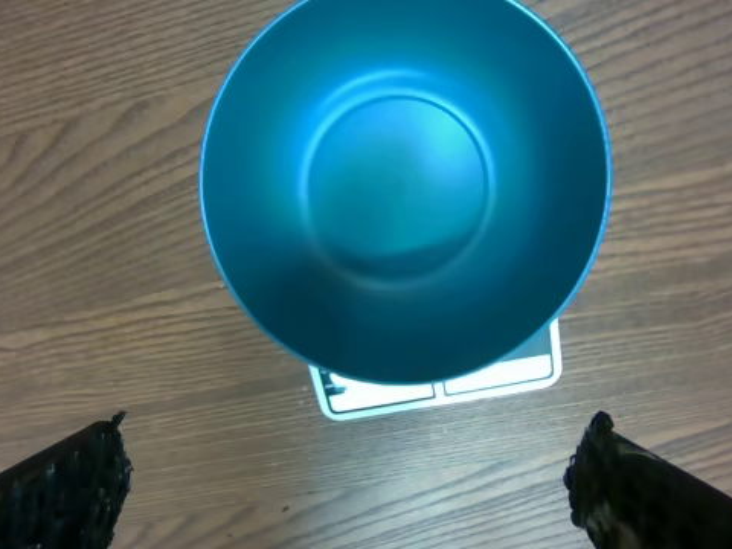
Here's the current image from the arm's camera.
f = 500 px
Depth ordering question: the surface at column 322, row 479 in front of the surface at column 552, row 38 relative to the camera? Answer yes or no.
no

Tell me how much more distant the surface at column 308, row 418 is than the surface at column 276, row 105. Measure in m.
0.108 meters

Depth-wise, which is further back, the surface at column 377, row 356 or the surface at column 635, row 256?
the surface at column 635, row 256

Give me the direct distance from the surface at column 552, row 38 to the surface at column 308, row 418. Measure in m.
0.263 meters

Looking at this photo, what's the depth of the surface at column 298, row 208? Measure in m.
0.263 meters

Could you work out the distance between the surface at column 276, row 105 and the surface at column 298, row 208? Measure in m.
0.055 meters

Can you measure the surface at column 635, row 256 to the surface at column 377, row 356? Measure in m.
0.181 meters

